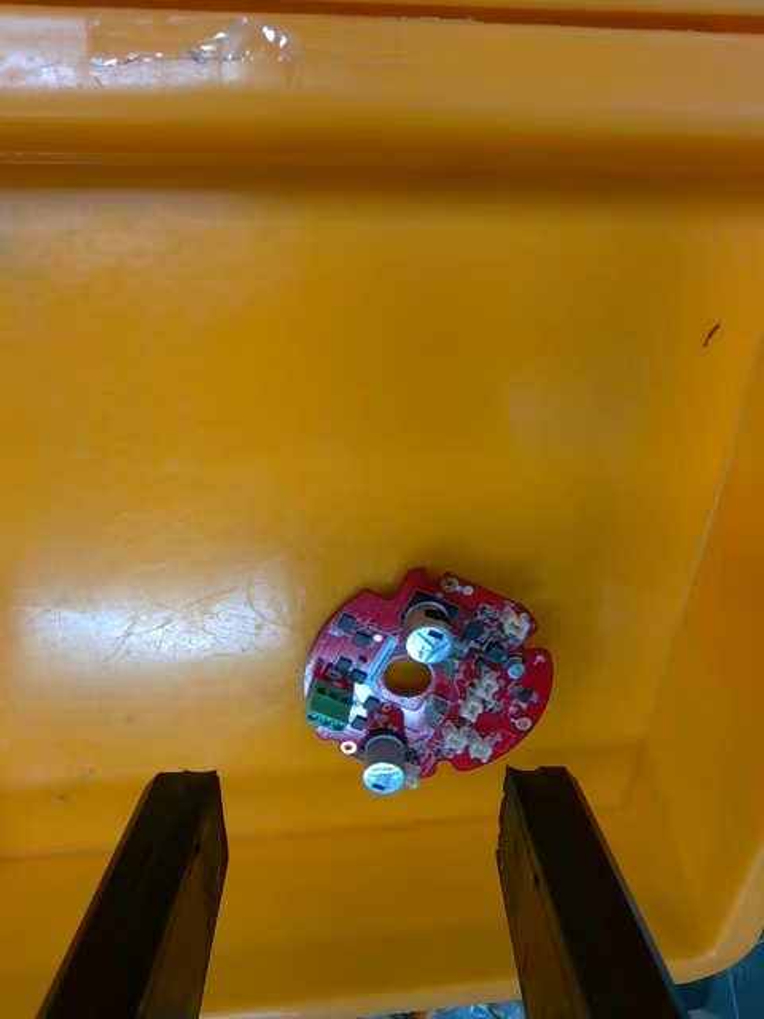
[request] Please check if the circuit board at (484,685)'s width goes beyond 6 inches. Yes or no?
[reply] No.
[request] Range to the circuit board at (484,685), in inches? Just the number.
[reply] 8.8
